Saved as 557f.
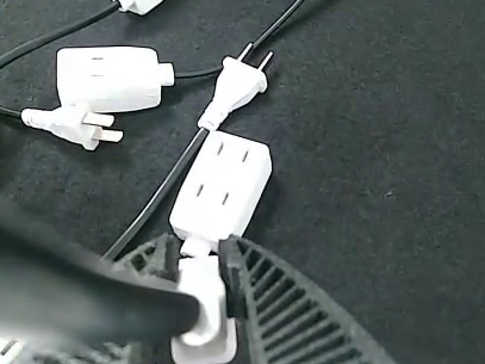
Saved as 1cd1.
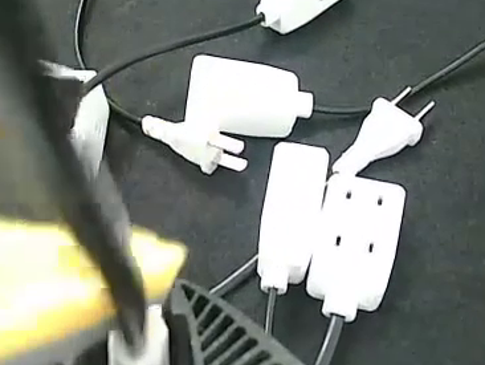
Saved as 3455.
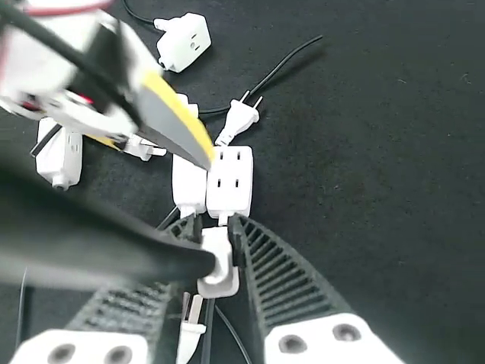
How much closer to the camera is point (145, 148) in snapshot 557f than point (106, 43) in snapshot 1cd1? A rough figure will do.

6 cm

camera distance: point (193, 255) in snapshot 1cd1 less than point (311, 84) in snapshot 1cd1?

yep

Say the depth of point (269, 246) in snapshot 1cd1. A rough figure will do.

22 cm

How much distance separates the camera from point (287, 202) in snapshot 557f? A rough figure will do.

24 cm

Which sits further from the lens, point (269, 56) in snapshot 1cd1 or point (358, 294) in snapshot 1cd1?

point (269, 56) in snapshot 1cd1

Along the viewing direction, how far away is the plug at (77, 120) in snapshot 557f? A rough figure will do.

25 cm

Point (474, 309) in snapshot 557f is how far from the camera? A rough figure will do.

21 cm

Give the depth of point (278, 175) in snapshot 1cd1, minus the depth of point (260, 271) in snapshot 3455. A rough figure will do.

13 cm

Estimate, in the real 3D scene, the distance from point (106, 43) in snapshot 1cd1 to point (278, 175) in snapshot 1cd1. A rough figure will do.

15 cm

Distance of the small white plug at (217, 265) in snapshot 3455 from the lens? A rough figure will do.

12 cm

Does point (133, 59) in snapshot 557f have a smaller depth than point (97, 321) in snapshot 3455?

nope

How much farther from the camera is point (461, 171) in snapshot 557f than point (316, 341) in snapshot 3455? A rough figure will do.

17 cm

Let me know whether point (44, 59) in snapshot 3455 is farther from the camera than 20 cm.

nope

